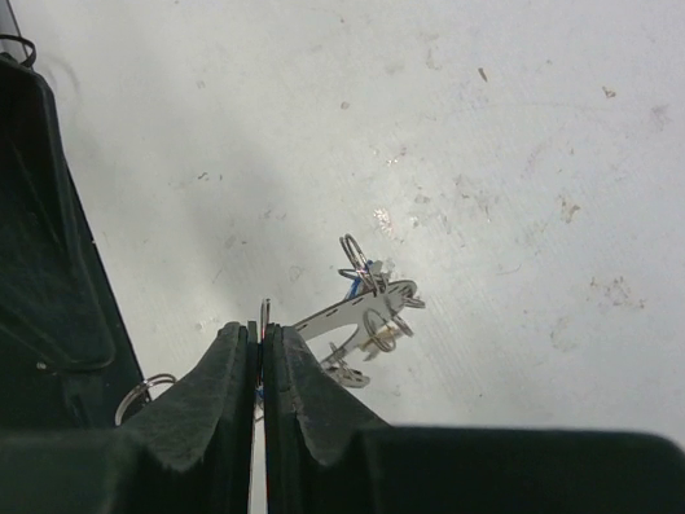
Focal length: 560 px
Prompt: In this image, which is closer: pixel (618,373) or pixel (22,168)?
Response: pixel (22,168)

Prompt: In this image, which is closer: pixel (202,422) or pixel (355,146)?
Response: pixel (202,422)

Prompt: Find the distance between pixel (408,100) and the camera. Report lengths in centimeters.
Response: 46.0

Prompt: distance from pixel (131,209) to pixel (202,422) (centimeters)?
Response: 42.0

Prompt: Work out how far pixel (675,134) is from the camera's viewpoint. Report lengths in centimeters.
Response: 44.3

